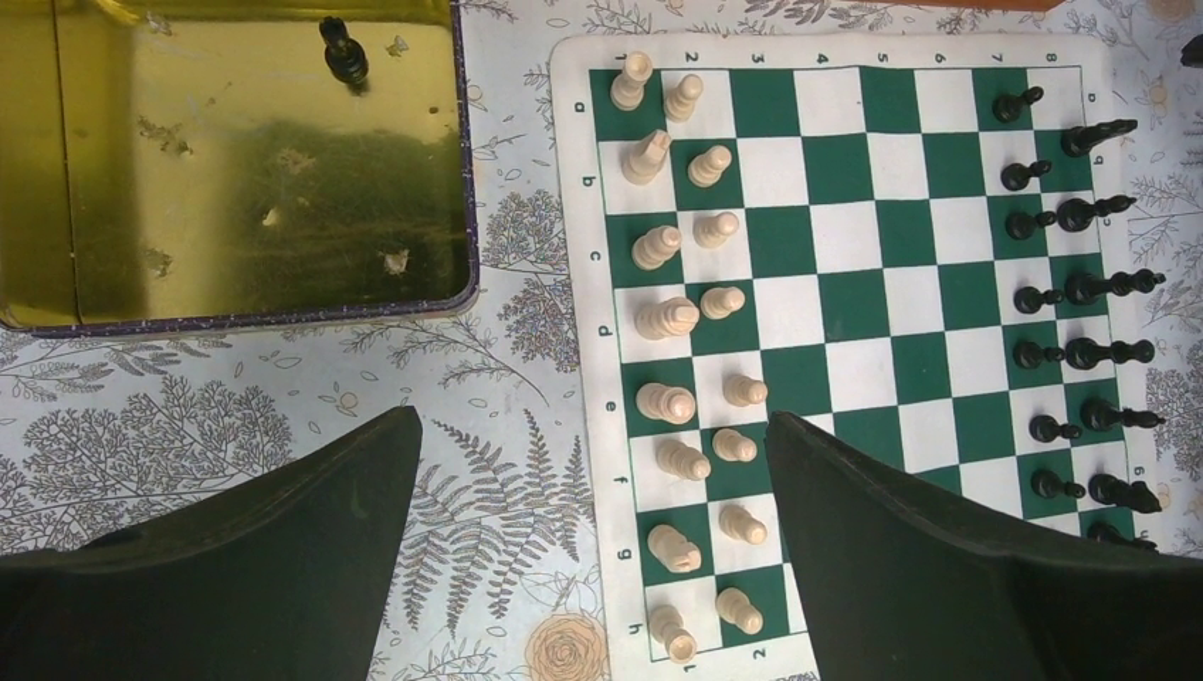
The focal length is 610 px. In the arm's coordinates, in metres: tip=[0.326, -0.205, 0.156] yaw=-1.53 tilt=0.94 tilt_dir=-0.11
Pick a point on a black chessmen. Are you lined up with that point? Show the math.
Black chessmen: at (1080, 138)
Going straight down, the gripper lands at: (538, 403)
Offset right in the picture ≈ 0.309 m
Offset up in the picture ≈ 0.152 m
Picture right, in the arm's axes = (cos(yaw), sin(yaw)) = (cos(-1.53), sin(-1.53)) = (0.041, -0.999)
Picture up, in the arm's axes = (-sin(yaw), cos(yaw)) = (0.999, 0.041)
Move = offset right · picture right + offset up · picture up = 0.309 · (0.041, -0.999) + 0.152 · (0.999, 0.041) = (0.165, -0.302) m
Goal = tip + move = (0.326, -0.205) + (0.165, -0.302) = (0.491, -0.507) m
Distance to move = √(0.165² + (-0.302)²) = 0.344 m
Lined up (within 0.02 m)? 0.344 ≥ 0.02, so no
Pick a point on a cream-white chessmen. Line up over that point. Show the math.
Cream-white chessmen: at (629, 84)
Going straight down, the gripper lands at: (538, 403)
Offset right in the picture ≈ 0.038 m
Offset up in the picture ≈ 0.149 m
Picture right, in the arm's axes = (cos(yaw), sin(yaw)) = (cos(-1.53), sin(-1.53)) = (0.041, -0.999)
Picture up, in the arm's axes = (-sin(yaw), cos(yaw)) = (0.999, 0.041)
Move = offset right · picture right + offset up · picture up = 0.038 · (0.041, -0.999) + 0.149 · (0.999, 0.041) = (0.150, -0.032) m
Goal = tip + move = (0.326, -0.205) + (0.150, -0.032) = (0.476, -0.237) m
Distance to move = √(0.150² + (-0.032)²) = 0.153 m
Lined up to begin with (within 0.02 m)? 0.153 ≥ 0.02, so no
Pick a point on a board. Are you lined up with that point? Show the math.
Board: at (874, 263)
Going straight down, the gripper lands at: (538, 403)
Offset right in the picture ≈ 0.180 m
Offset up in the picture ≈ 0.075 m
Picture right, in the arm's axes = (cos(yaw), sin(yaw)) = (cos(-1.53), sin(-1.53)) = (0.041, -0.999)
Picture up, in the arm's axes = (-sin(yaw), cos(yaw)) = (0.999, 0.041)
Move = offset right · picture right + offset up · picture up = 0.180 · (0.041, -0.999) + 0.075 · (0.999, 0.041) = (0.082, -0.177) m
Goal = tip + move = (0.326, -0.205) + (0.082, -0.177) = (0.408, -0.382) m
Distance to move = √(0.082² + (-0.177)²) = 0.195 m
Lined up (within 0.02 m)? 0.195 ≥ 0.02, so no
